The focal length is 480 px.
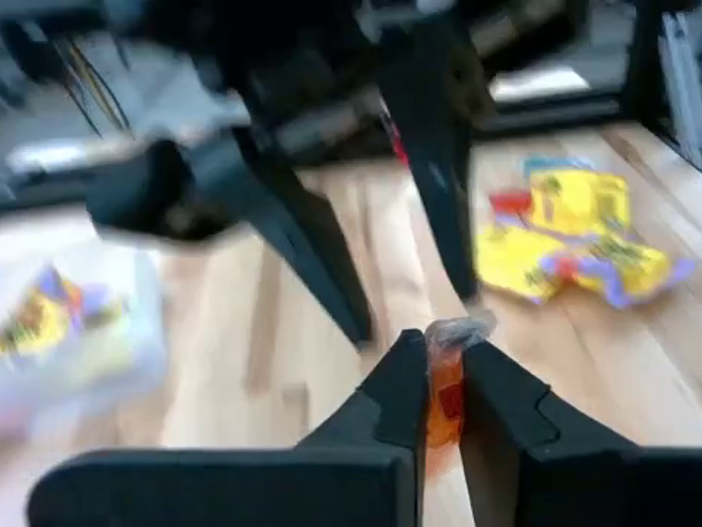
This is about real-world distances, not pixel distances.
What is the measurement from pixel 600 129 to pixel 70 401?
0.536m

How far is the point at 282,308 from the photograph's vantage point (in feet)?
1.184

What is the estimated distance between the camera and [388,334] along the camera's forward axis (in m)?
0.324

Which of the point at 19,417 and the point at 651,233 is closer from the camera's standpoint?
the point at 19,417

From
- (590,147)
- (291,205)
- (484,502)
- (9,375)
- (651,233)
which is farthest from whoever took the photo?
(590,147)

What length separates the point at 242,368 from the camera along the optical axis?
12.72 inches

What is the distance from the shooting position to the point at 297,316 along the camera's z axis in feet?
1.152

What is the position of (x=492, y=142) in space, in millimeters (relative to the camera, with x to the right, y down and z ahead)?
(154, -132, 506)

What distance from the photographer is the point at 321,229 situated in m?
0.176

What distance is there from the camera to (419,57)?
0.459ft

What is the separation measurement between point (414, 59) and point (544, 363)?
0.212 meters

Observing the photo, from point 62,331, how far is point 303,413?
181 millimetres

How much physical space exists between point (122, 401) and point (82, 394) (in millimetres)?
23

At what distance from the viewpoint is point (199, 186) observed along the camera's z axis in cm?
16.6

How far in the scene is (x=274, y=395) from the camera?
0.300 m

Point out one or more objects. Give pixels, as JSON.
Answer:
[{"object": "clear wrapper", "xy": [445, 398]}]

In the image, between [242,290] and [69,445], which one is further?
[242,290]

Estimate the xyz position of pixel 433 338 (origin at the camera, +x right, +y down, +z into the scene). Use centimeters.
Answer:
(1.7, 1.6, 9.8)
